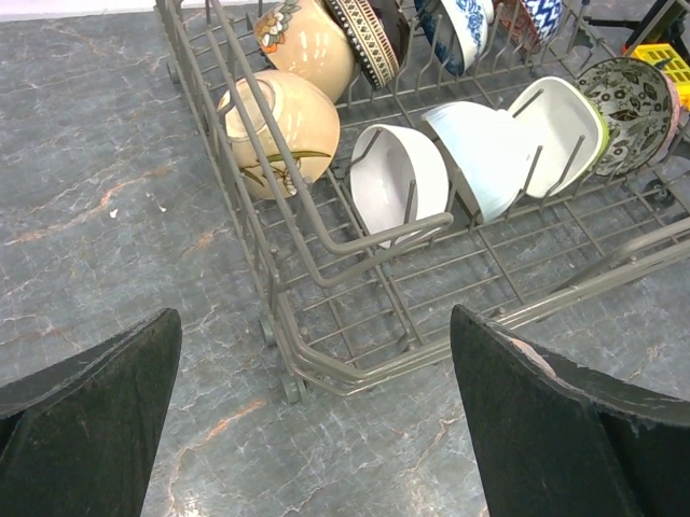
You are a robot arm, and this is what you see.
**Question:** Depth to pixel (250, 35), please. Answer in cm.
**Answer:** About 60.7 cm

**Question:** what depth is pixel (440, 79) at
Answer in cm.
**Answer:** About 59.8 cm

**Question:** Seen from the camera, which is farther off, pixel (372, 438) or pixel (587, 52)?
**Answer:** Pixel (587, 52)

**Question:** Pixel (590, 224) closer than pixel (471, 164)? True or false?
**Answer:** False

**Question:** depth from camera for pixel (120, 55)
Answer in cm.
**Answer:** About 55.8 cm

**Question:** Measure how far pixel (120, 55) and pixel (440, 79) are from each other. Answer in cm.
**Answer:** About 40.1 cm

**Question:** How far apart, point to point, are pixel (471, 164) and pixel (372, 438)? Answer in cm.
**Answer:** About 24.1 cm

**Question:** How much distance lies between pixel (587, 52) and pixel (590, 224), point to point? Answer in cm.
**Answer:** About 31.4 cm

